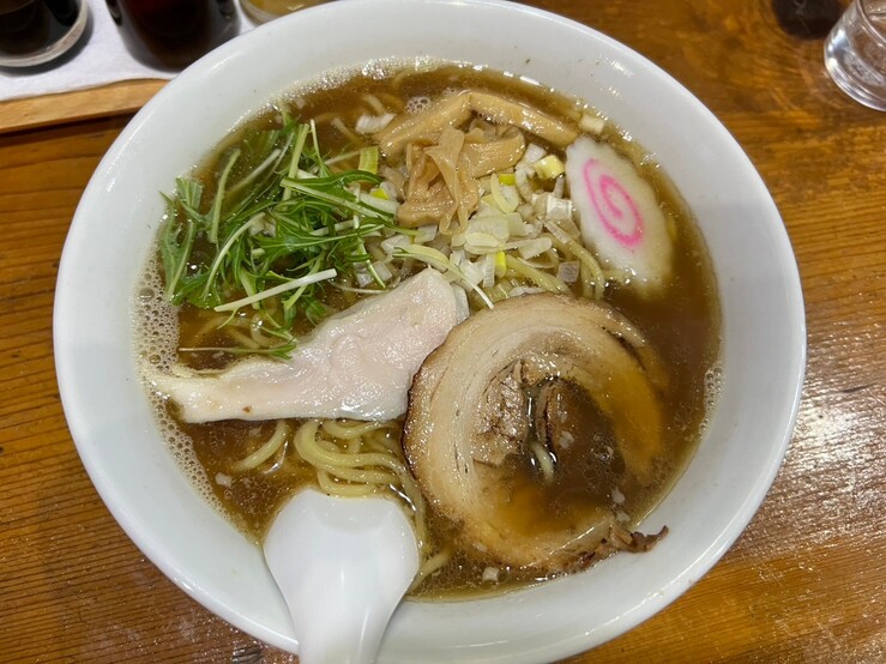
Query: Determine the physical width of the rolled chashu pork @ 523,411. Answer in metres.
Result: My estimate is 0.076 metres.
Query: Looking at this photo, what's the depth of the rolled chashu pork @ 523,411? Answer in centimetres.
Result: Approximately 25.7 centimetres.
